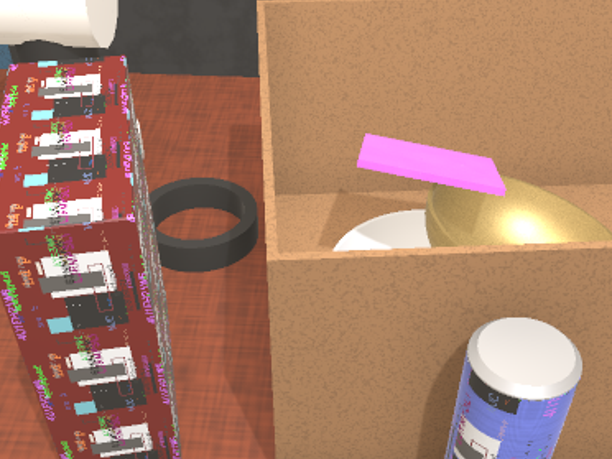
- Which is nearer to us in this shot, the box near (84, 272) or the surface at (542, 143)?
- The box near (84, 272)
- distance from camera to the can near (505, 428), in centimetres?
- 35.4 cm
- Tell me the distance from the camera to the tile near (430, 165). Give it in centimetres.
- 52.6 cm
